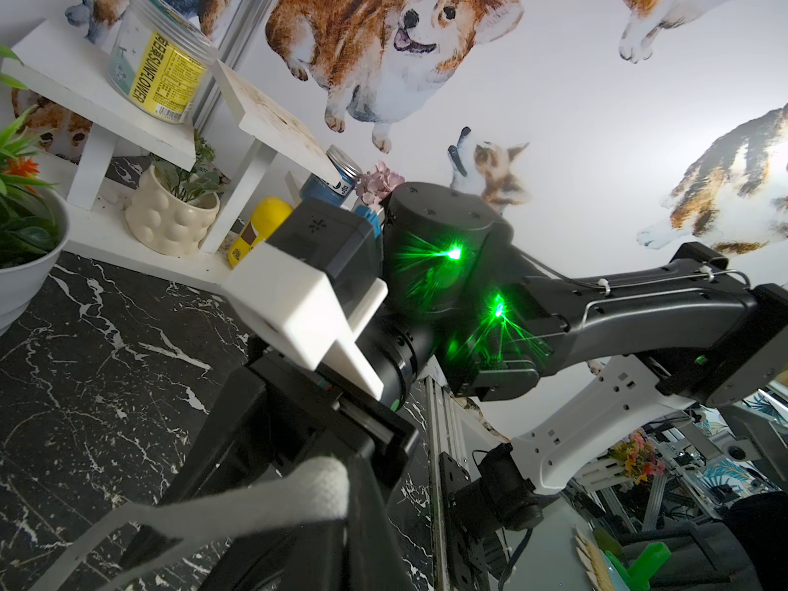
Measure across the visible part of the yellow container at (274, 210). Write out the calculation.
Real span ≈ 12.1 cm
Edge pixels: (228, 257), (282, 200)
Span in pixels = √((282 - 228)² + (257 - 200)²) = 79 px
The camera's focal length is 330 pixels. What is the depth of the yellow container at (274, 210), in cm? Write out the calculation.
Depth = focal length · real span / span in pixels = 330 · 12.1 / 79 = 50.5 cm
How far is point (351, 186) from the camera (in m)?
0.487
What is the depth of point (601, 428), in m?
0.404
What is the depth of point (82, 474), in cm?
25.4
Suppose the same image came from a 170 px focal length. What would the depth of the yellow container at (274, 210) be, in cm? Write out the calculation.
Depth = focal length · real span / span in pixels = 170 · 12.1 / 79 = 26.0 cm
